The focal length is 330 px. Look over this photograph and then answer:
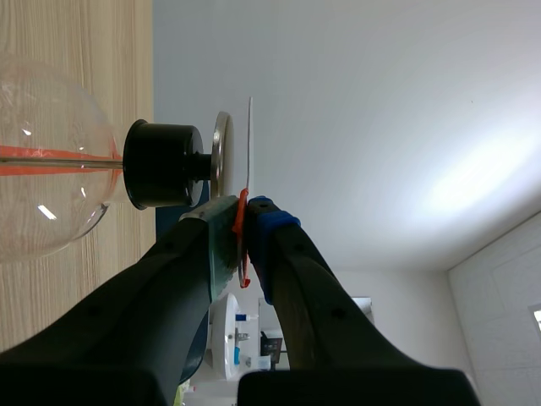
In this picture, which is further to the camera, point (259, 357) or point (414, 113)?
point (259, 357)

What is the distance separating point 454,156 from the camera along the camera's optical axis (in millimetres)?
1508

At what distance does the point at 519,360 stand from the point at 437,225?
989 millimetres

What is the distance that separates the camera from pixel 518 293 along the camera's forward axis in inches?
81.36

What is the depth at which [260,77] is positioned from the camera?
1.150 meters

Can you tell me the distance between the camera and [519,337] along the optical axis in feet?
6.745

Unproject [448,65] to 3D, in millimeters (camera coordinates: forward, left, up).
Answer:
(1104, -584, 457)

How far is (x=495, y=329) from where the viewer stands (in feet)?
7.392

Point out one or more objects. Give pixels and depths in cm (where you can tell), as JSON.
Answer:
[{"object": "black stopper", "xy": [161, 165], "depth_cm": 13.7}, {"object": "metal top plate", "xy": [221, 156]}]

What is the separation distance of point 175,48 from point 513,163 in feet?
5.115

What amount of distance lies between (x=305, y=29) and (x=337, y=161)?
68.8cm

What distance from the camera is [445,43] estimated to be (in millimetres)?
1038

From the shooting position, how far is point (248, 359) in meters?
2.547

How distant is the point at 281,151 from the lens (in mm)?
1509

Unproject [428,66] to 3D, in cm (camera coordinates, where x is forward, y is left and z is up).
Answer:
(110.8, -51.7, 45.5)

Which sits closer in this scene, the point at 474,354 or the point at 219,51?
the point at 219,51

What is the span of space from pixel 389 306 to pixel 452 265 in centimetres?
61.8

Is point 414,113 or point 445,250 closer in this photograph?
point 414,113
